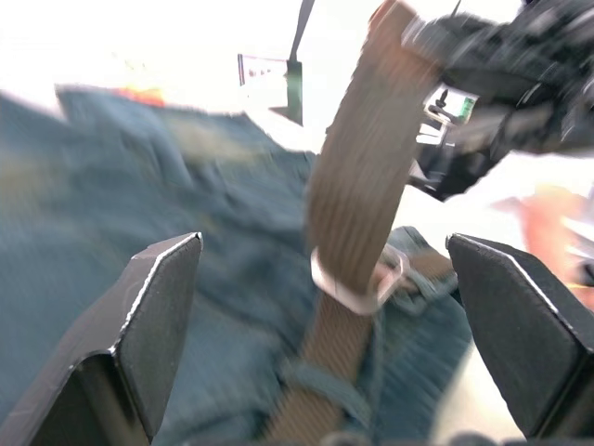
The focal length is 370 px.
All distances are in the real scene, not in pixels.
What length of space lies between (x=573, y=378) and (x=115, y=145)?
358 mm

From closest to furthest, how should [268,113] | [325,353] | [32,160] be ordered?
1. [325,353]
2. [32,160]
3. [268,113]

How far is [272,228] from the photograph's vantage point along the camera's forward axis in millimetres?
336

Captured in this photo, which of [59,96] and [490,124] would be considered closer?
[490,124]

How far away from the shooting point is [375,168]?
150 mm

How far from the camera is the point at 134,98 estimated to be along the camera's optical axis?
1.645 ft

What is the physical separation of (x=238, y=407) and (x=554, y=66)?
0.211 metres

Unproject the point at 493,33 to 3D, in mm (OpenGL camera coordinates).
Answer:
(81, 78, -149)

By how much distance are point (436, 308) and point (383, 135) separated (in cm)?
19.8

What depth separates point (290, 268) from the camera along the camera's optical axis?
0.289 metres

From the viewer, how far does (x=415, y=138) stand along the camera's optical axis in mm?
146

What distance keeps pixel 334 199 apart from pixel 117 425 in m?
0.114

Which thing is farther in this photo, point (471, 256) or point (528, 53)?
point (528, 53)

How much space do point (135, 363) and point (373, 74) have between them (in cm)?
13.2

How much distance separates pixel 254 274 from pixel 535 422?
0.214 m

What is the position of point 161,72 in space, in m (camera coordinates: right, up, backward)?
(-0.232, 0.259, -0.623)

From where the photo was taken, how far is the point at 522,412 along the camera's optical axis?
7.0 cm

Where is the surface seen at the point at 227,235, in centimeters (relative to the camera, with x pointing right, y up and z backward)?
(-5.5, -1.0, -29.4)

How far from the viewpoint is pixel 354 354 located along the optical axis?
0.221 metres

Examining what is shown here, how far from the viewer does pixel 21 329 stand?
178 mm

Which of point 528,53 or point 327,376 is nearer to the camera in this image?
point 528,53

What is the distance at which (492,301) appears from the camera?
8.1 cm

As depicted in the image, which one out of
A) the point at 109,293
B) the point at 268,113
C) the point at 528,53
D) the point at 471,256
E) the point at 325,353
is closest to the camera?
the point at 109,293
